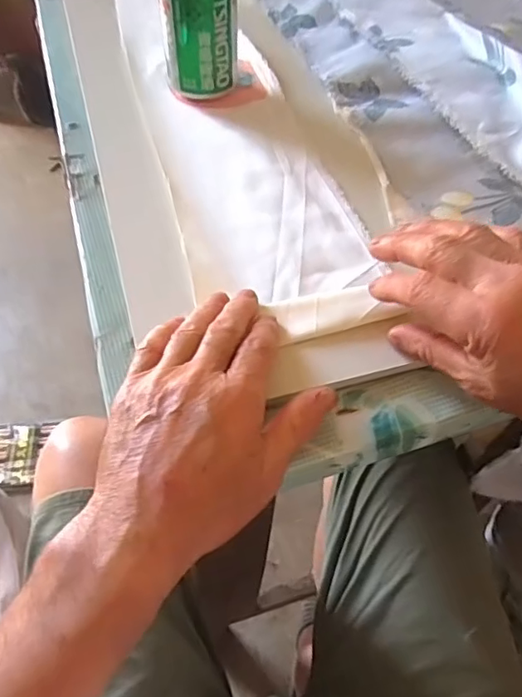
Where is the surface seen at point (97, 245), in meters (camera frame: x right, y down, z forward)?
(-0.120, -0.076, 0.416)

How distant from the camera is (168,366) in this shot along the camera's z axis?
304 millimetres

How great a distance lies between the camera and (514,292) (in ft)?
0.910

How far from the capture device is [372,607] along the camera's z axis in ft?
1.526

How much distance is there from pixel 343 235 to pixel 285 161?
9.6 cm

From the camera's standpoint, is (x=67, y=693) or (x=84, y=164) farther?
(x=84, y=164)

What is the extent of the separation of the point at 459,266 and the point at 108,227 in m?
0.255

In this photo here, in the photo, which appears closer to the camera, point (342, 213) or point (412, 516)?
point (342, 213)

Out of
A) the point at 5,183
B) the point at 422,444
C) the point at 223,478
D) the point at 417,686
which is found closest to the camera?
the point at 223,478

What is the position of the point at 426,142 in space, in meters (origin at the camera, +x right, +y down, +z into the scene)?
(0.140, -0.173, 0.467)

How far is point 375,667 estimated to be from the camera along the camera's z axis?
44.3 centimetres

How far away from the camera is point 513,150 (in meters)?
0.458

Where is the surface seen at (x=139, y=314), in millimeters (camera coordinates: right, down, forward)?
(-80, -22, 369)

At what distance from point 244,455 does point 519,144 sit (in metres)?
0.363

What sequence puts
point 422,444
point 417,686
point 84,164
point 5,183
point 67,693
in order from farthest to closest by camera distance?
1. point 5,183
2. point 84,164
3. point 417,686
4. point 422,444
5. point 67,693

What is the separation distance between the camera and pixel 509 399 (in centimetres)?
29.2

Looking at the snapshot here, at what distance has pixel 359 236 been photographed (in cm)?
41.2

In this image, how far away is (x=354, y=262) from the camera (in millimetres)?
398

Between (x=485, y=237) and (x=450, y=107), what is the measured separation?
232mm

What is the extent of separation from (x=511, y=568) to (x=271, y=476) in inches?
19.22

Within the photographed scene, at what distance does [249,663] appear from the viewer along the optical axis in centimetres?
81.3

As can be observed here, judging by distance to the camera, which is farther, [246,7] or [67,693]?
[246,7]

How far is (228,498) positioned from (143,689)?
0.210 m
